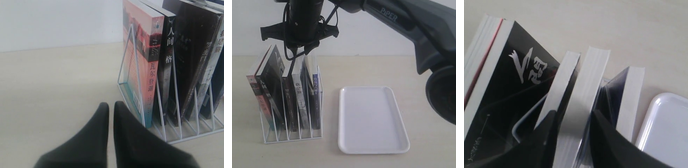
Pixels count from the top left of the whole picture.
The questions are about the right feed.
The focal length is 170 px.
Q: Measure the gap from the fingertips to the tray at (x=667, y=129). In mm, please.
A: 249
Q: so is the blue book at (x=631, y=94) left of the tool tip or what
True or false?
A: False.
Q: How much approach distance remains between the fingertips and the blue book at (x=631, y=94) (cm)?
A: 1.2
